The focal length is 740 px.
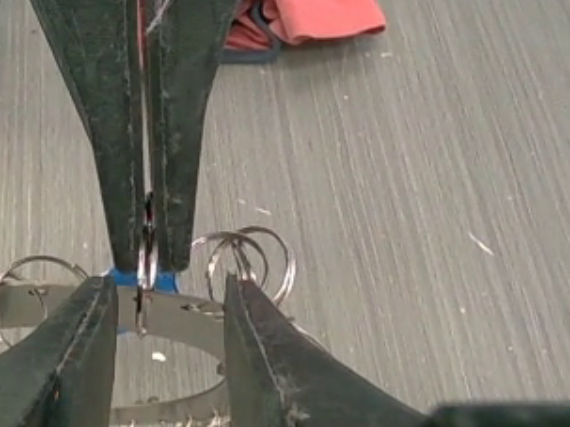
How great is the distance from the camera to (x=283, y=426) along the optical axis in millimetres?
78

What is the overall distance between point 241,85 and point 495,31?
26.4 centimetres

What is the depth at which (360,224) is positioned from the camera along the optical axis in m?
0.57

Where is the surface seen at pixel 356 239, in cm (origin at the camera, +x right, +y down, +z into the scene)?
(5.2, 2.0, 56.6)

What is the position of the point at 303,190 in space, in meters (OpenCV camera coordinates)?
(0.013, -0.017, 0.574)

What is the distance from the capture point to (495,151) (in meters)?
0.65

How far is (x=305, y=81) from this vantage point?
625 mm

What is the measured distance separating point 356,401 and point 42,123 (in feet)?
1.62

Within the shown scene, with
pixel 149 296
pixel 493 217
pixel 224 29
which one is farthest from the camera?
pixel 493 217

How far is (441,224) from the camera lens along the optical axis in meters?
0.59

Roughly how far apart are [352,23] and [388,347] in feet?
0.86

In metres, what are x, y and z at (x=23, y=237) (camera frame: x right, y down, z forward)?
(-0.179, 0.017, 0.488)

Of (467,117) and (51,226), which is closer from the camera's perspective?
(51,226)

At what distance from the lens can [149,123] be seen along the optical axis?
0.13 metres

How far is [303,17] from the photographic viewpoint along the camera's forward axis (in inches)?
23.07

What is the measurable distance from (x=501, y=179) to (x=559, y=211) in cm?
5.3

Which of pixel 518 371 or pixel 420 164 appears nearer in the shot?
pixel 518 371

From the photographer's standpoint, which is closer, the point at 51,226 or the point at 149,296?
the point at 149,296

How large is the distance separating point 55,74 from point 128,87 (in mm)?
464

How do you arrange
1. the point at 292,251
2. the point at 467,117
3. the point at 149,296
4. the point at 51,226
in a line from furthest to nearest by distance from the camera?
the point at 467,117 > the point at 292,251 > the point at 51,226 > the point at 149,296

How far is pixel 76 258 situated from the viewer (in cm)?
49.4

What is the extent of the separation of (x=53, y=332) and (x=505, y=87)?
63.6 centimetres

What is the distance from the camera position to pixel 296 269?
54.0 cm
